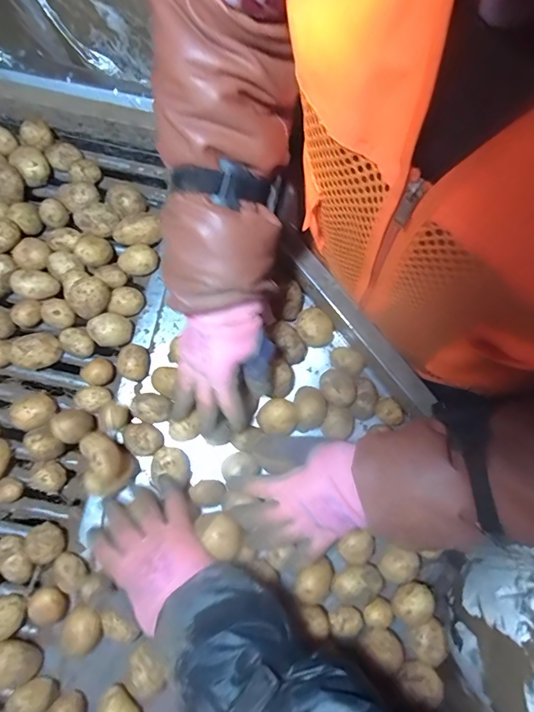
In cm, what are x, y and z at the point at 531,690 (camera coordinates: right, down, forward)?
(32.9, 41.6, 52.0)

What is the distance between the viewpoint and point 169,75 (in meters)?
0.303

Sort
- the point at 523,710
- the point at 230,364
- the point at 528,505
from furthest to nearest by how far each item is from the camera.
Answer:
the point at 523,710 → the point at 230,364 → the point at 528,505

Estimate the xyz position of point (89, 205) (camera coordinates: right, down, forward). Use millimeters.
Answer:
(-221, -187, 521)

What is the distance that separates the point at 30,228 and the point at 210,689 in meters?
0.524

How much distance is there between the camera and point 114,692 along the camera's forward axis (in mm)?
442

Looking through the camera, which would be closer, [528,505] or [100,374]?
[528,505]

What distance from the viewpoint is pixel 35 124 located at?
21.79 inches

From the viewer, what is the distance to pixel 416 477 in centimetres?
33.9

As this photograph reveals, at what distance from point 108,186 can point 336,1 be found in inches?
18.12

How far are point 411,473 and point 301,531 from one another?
0.147m

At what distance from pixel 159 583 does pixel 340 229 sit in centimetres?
36.4

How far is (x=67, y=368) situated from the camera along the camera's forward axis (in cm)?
54.2

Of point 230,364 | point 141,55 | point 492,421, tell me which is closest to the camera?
point 492,421

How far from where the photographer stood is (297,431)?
52.6 centimetres

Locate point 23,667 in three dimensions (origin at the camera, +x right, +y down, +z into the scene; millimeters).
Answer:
(-257, 329, 440)

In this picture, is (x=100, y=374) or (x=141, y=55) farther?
(x=141, y=55)

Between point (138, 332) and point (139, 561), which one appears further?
point (138, 332)

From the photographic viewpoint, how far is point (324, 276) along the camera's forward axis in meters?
0.498

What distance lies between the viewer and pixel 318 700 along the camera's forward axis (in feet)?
0.943

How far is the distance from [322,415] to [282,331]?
109 millimetres

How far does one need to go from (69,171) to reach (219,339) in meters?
0.354

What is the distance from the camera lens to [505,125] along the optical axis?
16.2 cm
